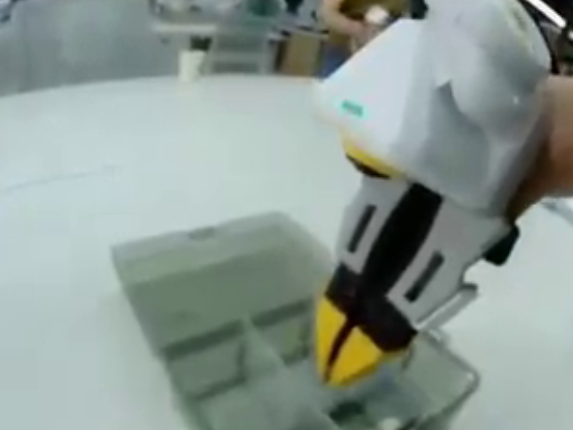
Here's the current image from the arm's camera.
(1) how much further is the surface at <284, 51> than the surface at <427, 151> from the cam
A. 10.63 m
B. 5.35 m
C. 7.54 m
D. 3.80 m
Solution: D
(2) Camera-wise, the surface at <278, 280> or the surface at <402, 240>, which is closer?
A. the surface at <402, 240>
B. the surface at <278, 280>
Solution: A
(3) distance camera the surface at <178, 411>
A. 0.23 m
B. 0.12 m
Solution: A
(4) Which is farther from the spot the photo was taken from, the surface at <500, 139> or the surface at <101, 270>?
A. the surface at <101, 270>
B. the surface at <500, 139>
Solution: A
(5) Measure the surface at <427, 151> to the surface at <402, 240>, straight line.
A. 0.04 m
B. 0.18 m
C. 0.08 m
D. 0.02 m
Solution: C
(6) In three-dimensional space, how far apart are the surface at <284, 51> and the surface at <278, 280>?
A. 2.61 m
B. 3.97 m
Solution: B
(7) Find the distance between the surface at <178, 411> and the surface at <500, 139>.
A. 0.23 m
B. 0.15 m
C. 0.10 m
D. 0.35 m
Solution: A
